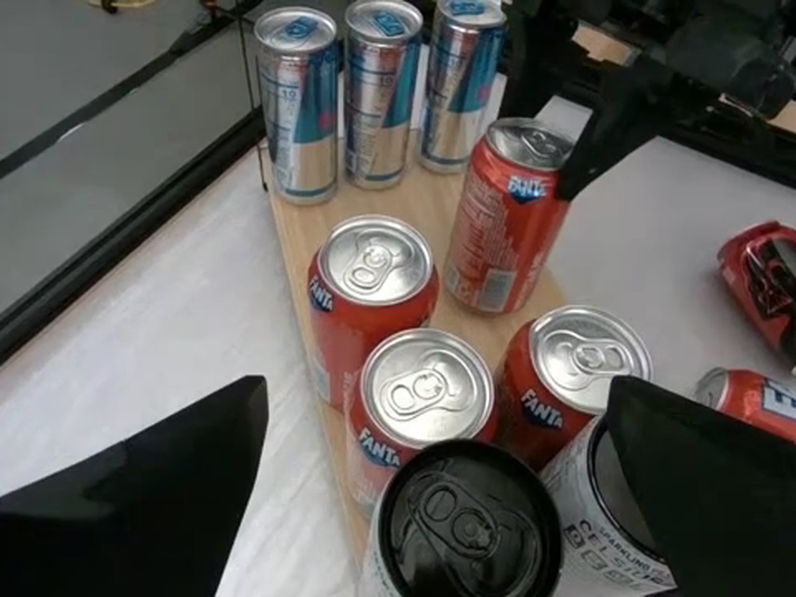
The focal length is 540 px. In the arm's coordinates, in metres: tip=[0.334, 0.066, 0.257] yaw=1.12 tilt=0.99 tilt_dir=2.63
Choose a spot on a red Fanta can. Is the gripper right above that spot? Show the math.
Red Fanta can: at (420, 390)
Where the gripper would land: (398, 493)
Offset right in the image ≈ 0.013 m
Offset up in the image ≈ 0.051 m
Image right, in the arm's axes = (cos(yaw), sin(yaw)) = (cos(1.12), sin(1.12)) = (0.436, 0.900)
Image up, in the arm's axes = (-sin(yaw), cos(yaw)) = (-0.900, 0.436)
Move = offset right × image right + offset up × image up = 0.013 × (0.436, 0.900) + 0.051 × (-0.900, 0.436) = (-0.040, 0.034) m
New position = tip + move = (0.334, 0.066) + (-0.040, 0.034) = (0.294, 0.100) m
Length of the move = √((-0.040)² + 0.034²) = 0.052 m
Lined up (within 0.02 m)? 0.052 ≥ 0.02, so no
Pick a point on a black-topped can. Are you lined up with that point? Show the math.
Black-topped can: at (463, 518)
Where the gripper would land: (398, 493)
Offset right in the image ≈ 0.019 m
Offset up in the image ≈ -0.007 m
Image right, in the arm's axes = (cos(yaw), sin(yaw)) = (cos(1.12), sin(1.12)) = (0.436, 0.900)
Image up, in the arm's axes = (-sin(yaw), cos(yaw)) = (-0.900, 0.436)
Move = offset right × image right + offset up × image up = 0.019 × (0.436, 0.900) + (-0.007) × (-0.900, 0.436) = (0.015, 0.014) m
New position = tip + move = (0.334, 0.066) + (0.015, 0.014) = (0.349, 0.080) m
Length of the move = √(0.015² + 0.014²) = 0.021 m
Lined up (within 0.02 m)? 0.021 ≥ 0.02, so no
